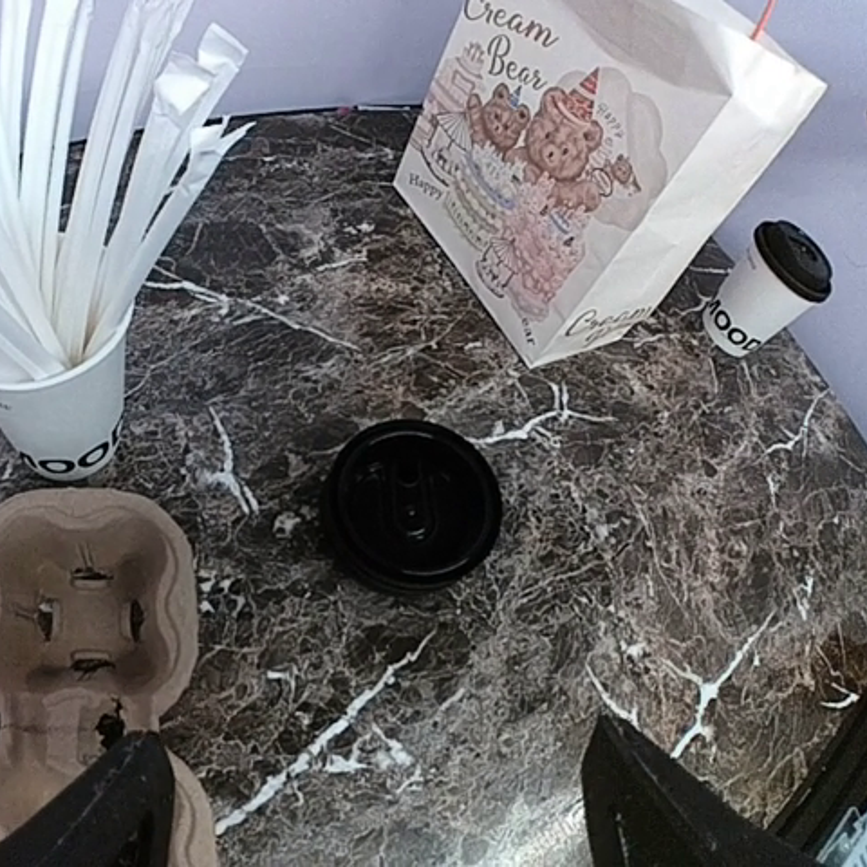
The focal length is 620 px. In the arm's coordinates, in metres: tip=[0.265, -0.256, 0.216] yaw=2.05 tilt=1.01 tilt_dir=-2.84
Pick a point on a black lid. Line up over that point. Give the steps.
Black lid: at (410, 504)
Going straight down, the gripper lands at: (261, 776)
Gap right in the picture ≈ 0.067 m
Gap up in the picture ≈ 0.138 m
Picture right, in the arm's axes = (cos(yaw), sin(yaw)) = (cos(2.05), sin(2.05)) = (-0.461, 0.887)
Picture up, in the arm's axes = (-sin(yaw), cos(yaw)) = (-0.887, -0.461)
Move = gap right · picture right + gap up · picture up = 0.067 · (-0.461, 0.887) + 0.138 · (-0.887, -0.461) = (-0.153, -0.004) m
Goal = tip + move = (0.265, -0.256) + (-0.153, -0.004) = (0.112, -0.260) m
Distance to move = √((-0.153)² + (-0.004)²) = 0.153 m
Lined up before moving (within 0.02 m)? 0.153 ≥ 0.02, so no
